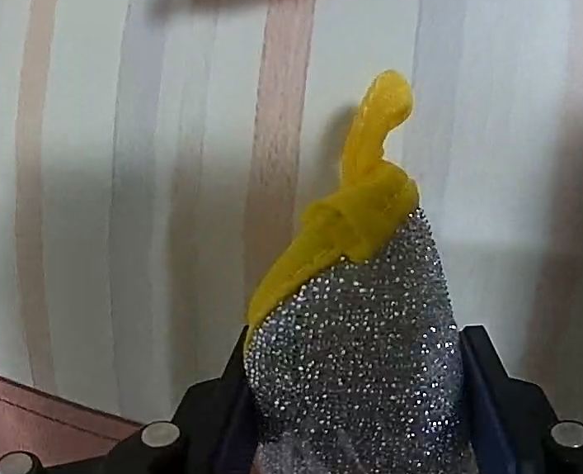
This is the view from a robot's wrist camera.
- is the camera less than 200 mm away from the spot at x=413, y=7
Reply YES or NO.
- YES.
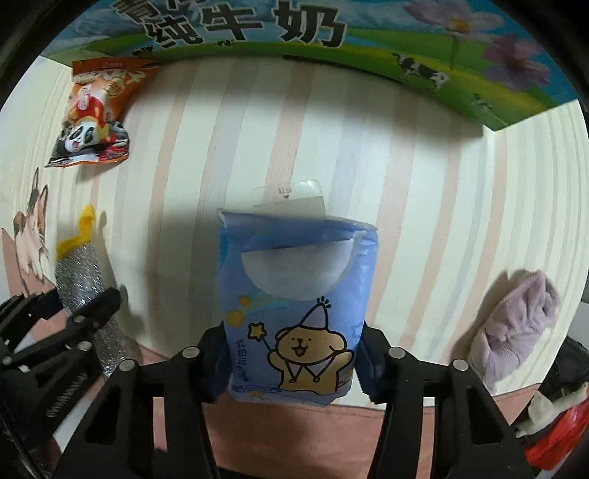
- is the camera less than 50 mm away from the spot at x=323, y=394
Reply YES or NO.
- NO.
